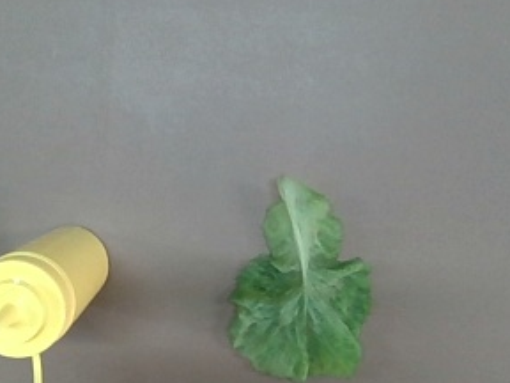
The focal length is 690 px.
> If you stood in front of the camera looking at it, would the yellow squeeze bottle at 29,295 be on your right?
yes
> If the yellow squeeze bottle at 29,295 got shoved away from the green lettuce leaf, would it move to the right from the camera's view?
no
